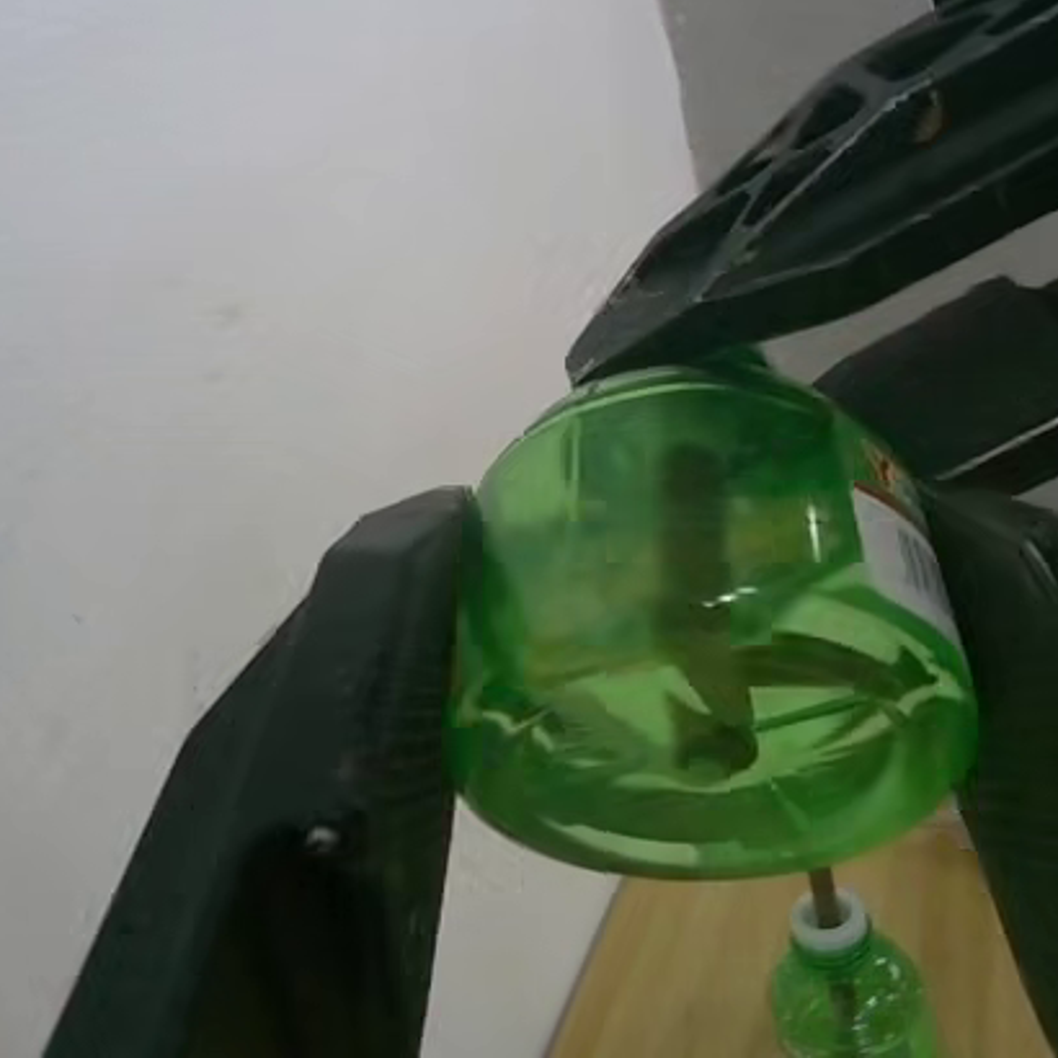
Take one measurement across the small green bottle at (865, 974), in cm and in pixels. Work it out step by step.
Real size: about 3.9 cm
Endpoints: (775, 974), (917, 974)
Size in pixels = 917 - 775 = 142 px
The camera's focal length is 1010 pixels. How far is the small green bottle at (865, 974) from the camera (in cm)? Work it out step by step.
Distance from the camera = focal length * real size / size in pixels = 1010 * 3.9 / 142 = 27.7 cm
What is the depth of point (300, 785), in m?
0.061
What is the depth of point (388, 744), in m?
0.064
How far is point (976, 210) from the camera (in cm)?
8.5
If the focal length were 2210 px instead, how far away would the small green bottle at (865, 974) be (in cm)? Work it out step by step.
Distance from the camera = focal length * real size / size in pixels = 2210 * 3.9 / 142 = 60.7 cm
